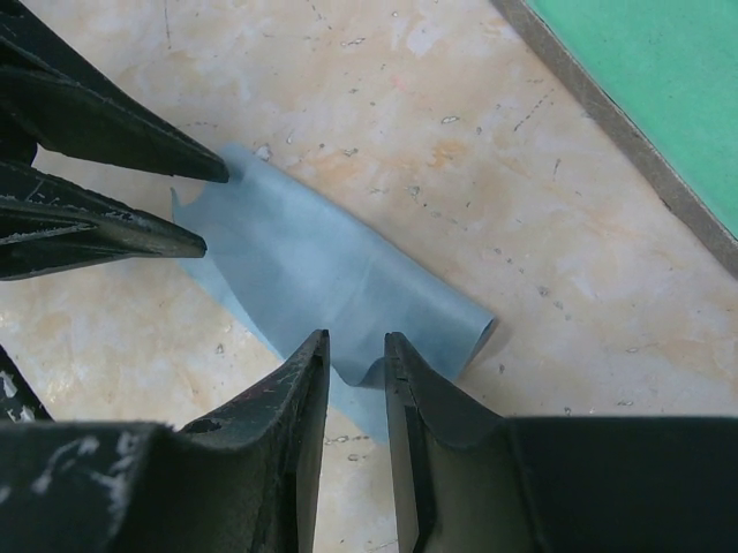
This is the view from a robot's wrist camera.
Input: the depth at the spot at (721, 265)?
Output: 14.3 cm
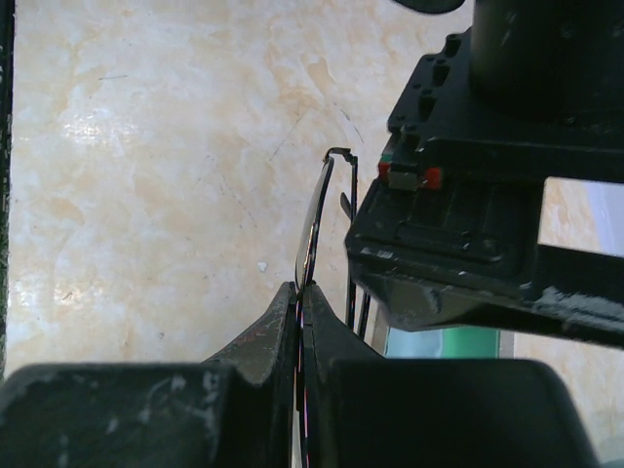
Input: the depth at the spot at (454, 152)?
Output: 10.7 cm
